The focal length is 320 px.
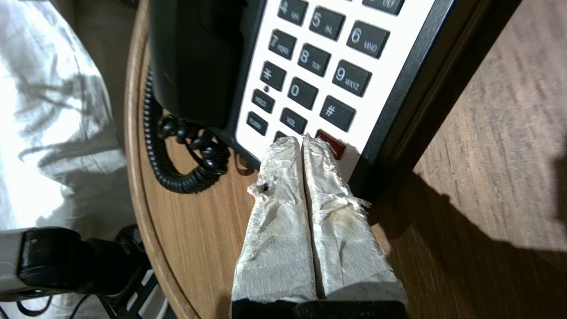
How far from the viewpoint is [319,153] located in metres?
0.109

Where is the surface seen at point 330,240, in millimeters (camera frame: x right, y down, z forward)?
(12, 20, 80)

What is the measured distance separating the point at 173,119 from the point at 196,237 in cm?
11.3

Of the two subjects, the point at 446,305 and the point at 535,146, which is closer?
the point at 535,146

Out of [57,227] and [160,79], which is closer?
[160,79]

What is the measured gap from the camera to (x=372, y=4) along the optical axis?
117mm

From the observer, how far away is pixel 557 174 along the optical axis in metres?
0.120

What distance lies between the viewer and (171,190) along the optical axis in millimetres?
263

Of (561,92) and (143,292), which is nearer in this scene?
(561,92)

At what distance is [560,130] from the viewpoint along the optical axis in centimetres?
12.0

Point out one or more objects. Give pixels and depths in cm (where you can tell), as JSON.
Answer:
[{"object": "red key", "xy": [332, 143]}, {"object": "handset", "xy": [196, 45], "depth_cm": 15.7}, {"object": "keypad", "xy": [320, 60], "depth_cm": 13.5}]

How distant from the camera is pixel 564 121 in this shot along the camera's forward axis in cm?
11.9

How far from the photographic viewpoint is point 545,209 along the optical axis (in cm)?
12.3

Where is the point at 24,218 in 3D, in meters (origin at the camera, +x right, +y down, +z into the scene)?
(-0.531, 0.121, 0.625)

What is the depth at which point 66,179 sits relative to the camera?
507 mm

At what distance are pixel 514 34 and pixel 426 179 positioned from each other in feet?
0.219

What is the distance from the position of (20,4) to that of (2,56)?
75 mm

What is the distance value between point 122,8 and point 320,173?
0.484 meters
